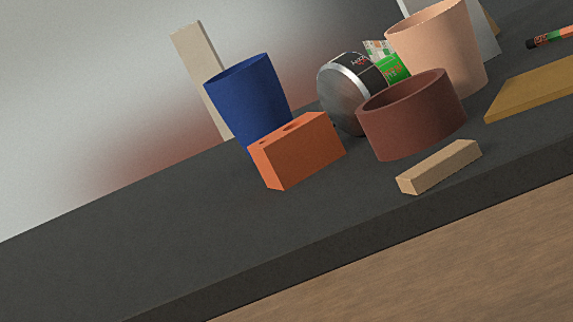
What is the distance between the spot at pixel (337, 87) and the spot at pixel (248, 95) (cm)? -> 14
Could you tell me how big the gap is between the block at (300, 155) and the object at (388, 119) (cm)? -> 6
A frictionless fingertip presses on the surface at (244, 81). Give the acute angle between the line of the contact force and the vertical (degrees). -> 88
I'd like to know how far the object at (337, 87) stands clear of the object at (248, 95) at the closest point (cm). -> 9
